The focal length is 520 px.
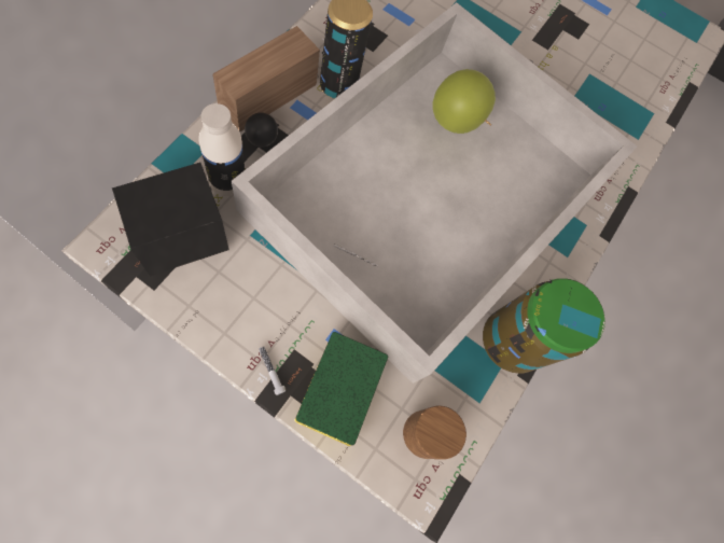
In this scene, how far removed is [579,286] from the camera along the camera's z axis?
1.746 ft

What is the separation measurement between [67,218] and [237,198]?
1.249 ft

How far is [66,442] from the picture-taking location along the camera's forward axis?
1.223 m

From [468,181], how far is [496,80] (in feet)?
0.511

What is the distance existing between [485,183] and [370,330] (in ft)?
0.884

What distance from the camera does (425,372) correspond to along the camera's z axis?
0.546 meters

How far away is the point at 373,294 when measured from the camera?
0.632 m

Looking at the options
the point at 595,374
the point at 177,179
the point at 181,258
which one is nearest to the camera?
the point at 177,179

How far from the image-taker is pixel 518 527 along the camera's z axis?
1.326 meters

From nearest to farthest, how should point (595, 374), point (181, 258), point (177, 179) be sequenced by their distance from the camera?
point (177, 179) < point (181, 258) < point (595, 374)

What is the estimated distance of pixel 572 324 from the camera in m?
0.517

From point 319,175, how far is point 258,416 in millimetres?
834

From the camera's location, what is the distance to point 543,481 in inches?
54.04

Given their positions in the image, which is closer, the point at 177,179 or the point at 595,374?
the point at 177,179

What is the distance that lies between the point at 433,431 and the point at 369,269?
0.677 ft

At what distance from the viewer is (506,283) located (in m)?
0.583

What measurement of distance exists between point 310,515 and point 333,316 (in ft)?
2.756

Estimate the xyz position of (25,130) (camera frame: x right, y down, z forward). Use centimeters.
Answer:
(-42.1, -17.6, 62.7)

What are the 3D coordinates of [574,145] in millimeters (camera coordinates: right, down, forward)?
(285, -169, 722)

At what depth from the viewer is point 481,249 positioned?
0.674m

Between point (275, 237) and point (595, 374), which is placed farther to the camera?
point (595, 374)

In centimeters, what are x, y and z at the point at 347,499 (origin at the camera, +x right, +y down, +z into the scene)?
(-3.6, 56.0, 128.3)
